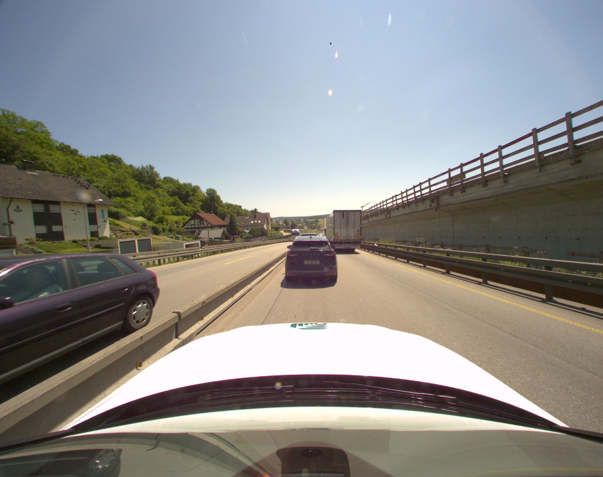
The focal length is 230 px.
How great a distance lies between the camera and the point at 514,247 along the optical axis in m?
9.54

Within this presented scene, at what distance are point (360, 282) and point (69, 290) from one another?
678cm

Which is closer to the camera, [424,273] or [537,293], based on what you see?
[537,293]

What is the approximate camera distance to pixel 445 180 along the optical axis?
14648 millimetres

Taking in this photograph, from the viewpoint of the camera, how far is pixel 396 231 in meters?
27.0

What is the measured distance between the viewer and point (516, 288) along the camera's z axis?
6.43 meters

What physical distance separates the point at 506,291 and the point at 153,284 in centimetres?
860

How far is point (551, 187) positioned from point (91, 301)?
13.6m

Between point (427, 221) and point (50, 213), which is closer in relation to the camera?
point (427, 221)

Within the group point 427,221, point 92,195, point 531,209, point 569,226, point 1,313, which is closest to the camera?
point 1,313

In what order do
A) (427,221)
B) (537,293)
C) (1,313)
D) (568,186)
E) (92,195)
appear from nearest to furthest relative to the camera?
(1,313) → (537,293) → (568,186) → (427,221) → (92,195)

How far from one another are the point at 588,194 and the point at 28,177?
53.9 metres

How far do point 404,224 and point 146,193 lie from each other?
79.3 m

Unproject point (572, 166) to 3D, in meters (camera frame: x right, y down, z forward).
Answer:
(9.13, -2.39, 7.71)

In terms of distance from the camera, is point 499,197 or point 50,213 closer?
point 499,197

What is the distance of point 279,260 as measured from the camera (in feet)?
42.5

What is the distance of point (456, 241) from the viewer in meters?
15.7

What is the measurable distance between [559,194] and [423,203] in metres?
9.09

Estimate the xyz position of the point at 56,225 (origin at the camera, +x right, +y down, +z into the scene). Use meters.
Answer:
(-34.42, -1.60, 31.18)

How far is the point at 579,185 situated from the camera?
25.5ft

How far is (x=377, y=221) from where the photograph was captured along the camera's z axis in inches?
1236

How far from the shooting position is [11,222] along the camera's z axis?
26.7m

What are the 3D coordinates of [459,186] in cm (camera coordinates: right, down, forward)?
(922, -302, 1353)
